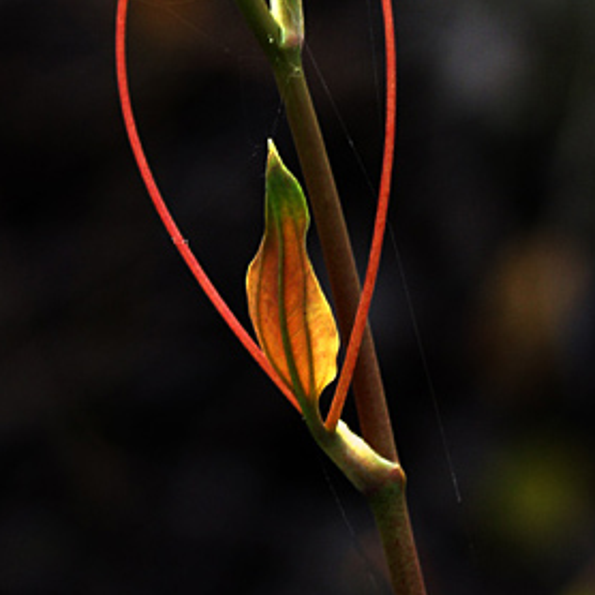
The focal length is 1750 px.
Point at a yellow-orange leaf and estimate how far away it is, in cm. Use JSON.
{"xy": [292, 292], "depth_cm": 12.1}
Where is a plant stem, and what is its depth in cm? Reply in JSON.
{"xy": [347, 309], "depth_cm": 11.8}
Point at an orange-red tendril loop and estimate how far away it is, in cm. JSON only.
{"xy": [388, 11], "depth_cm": 11.5}
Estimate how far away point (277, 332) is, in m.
0.121
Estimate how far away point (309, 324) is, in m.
0.121
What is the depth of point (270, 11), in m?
0.118
